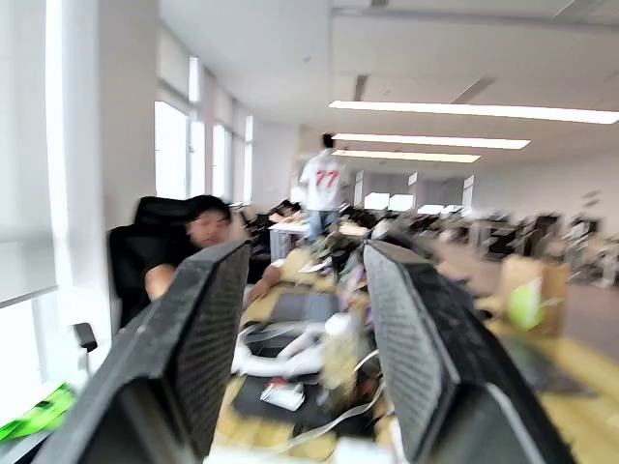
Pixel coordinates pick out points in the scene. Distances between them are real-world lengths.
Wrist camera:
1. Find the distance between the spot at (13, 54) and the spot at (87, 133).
approx 39.8 centimeters
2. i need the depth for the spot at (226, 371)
Roughly 7.9 centimeters from the viewpoint.
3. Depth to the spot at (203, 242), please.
Its depth is about 128.0 centimeters.
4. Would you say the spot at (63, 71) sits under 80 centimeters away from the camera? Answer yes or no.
No
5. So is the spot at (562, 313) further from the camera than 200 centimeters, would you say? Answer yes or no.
No
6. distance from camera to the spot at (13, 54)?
It's 114.3 centimeters away.
